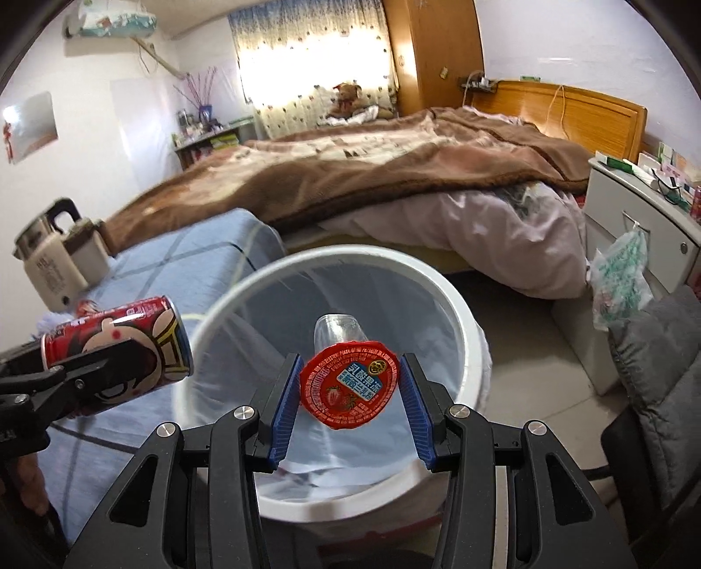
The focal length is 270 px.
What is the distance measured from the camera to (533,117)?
925mm

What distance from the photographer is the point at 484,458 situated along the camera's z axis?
0.054 metres

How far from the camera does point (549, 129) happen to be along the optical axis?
0.840 meters

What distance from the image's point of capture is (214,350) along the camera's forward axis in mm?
231

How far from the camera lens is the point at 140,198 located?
830mm

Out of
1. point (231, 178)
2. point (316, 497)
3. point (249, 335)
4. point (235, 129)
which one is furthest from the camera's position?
point (235, 129)

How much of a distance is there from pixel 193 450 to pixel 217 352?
0.191 m

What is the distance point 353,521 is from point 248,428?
90mm

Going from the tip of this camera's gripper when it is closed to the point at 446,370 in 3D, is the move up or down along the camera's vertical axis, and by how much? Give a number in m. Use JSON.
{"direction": "down", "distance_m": 0.020}

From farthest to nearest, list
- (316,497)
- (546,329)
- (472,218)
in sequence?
(546,329), (472,218), (316,497)

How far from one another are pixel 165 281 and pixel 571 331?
41.37 inches

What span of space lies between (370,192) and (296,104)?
2.338m

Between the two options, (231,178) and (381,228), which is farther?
(231,178)

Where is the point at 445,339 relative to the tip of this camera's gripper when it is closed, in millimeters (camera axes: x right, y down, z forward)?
(74, -1, 71)

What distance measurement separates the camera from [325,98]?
210.1 cm

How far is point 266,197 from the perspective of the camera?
1.928ft

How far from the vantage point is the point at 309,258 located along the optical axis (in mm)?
273

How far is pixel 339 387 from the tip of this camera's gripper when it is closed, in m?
0.020

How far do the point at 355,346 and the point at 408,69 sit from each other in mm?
2336

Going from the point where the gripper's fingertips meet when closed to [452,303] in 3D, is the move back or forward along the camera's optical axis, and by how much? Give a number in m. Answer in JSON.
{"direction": "forward", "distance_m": 0.058}

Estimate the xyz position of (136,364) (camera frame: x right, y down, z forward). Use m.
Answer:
(-0.097, 0.032, 0.092)

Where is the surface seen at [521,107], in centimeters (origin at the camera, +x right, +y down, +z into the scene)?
(95.8, -104.0, 99.4)

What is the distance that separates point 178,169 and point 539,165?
2722 millimetres

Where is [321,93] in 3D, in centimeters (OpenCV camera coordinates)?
(-26.1, -195.1, 206.6)

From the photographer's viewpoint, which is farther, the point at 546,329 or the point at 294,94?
the point at 294,94

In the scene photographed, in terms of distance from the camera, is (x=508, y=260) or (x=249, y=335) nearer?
(x=249, y=335)

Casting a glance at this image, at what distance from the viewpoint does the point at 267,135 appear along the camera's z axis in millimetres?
2269
